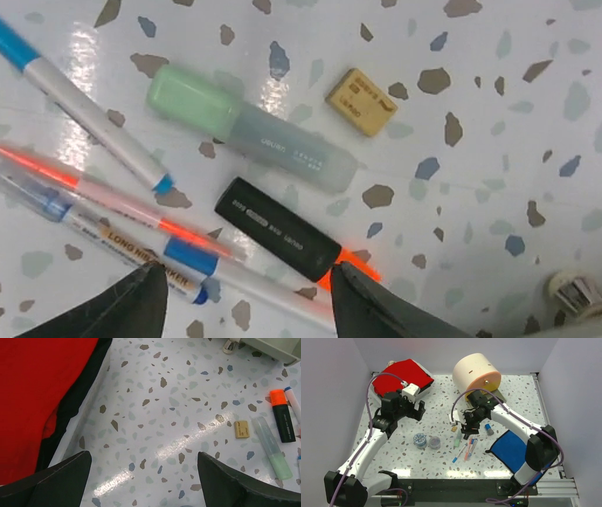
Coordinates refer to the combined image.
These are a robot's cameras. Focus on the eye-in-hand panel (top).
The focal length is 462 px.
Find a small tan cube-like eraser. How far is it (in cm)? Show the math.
Location: (362, 103)
Endpoints: (338, 82), (385, 123)
Span in the image = sqrt((385 - 338)^2 + (123 - 82)^2) = 62 px
Actual span: about 3.3 cm
Distance from the camera = focal length * actual span / span in the image = 462 * 3.3 / 62 = 24.6 cm
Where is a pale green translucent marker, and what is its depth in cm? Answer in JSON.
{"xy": [249, 128], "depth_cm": 23.5}
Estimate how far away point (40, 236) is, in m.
0.259
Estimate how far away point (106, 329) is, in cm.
9.2
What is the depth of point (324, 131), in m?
0.258
